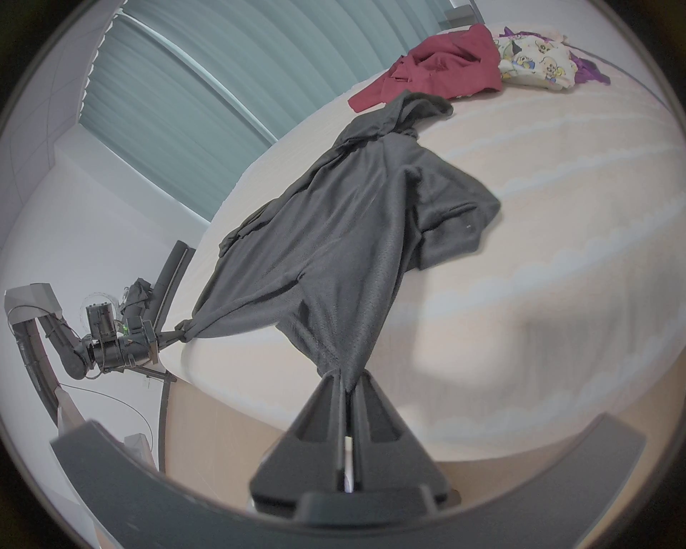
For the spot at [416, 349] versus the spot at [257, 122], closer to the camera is the spot at [416, 349].
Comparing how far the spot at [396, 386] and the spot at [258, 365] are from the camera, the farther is the spot at [258, 365].
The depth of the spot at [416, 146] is 5.9 inches.
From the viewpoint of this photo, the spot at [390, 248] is 4.3 inches away.
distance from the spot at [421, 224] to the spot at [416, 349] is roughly 3.2 inches
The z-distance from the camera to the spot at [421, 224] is 4.6 inches.
